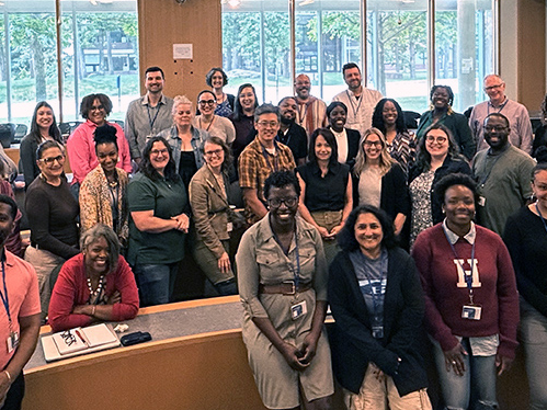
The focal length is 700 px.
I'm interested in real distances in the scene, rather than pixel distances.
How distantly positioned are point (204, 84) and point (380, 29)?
3.10 metres

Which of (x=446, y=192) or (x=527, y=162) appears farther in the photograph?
(x=527, y=162)

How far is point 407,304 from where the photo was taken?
9.73 ft

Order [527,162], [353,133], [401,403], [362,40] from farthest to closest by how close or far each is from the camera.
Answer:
[362,40] > [353,133] > [527,162] > [401,403]

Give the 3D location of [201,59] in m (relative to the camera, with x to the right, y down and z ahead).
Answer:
(-1.01, -2.02, 9.76)

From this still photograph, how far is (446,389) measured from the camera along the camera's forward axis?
3050mm

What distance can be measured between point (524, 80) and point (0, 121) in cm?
815

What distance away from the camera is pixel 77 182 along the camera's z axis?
5.08m

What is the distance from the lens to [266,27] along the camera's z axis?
1068 centimetres

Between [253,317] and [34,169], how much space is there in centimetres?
313

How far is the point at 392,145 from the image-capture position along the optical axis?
5.24 m

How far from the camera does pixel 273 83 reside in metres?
10.9

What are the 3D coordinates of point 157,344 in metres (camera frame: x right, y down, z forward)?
(-0.50, 0.60, 3.00)

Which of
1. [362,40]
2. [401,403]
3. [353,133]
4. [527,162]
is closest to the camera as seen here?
[401,403]

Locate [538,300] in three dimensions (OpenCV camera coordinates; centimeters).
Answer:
(115, 42, 310)

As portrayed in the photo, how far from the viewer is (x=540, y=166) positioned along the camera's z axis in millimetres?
3133

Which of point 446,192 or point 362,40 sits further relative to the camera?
point 362,40

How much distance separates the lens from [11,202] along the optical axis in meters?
2.52

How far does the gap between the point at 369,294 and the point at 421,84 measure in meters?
9.04

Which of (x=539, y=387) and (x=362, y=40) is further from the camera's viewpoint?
(x=362, y=40)

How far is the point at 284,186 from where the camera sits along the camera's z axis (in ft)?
9.93

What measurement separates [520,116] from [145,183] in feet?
11.3

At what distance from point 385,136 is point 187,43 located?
16.7ft
